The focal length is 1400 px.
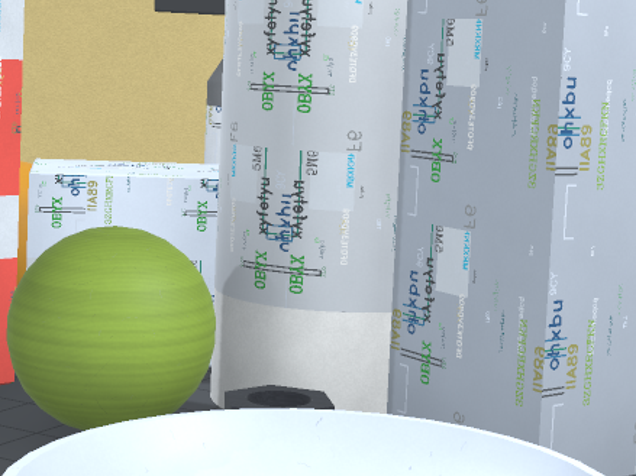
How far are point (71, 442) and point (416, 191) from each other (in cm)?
14.6

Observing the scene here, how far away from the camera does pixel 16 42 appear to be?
0.498m

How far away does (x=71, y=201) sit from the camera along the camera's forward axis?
1.764 feet

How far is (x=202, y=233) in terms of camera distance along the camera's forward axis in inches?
21.56

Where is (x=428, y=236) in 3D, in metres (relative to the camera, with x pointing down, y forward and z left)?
(0.000, 0.438, -0.035)

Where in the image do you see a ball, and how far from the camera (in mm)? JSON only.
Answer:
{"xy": [110, 327], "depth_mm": 422}

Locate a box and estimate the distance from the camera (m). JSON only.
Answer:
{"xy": [574, 200], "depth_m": 0.399}

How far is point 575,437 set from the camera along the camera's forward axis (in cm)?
41.3

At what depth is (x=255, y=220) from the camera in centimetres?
47.3

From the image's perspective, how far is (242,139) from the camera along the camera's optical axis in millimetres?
475

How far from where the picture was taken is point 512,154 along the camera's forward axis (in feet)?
1.334

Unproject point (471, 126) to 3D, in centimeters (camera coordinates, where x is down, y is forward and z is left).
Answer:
(-3.4, 42.0, -4.6)

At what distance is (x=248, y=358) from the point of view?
0.480 meters
